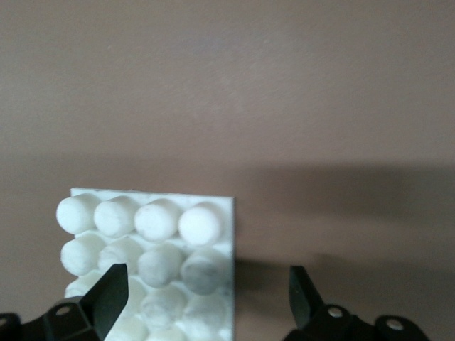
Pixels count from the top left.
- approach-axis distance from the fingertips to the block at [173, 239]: 2 cm
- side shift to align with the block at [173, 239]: Left: 3 cm
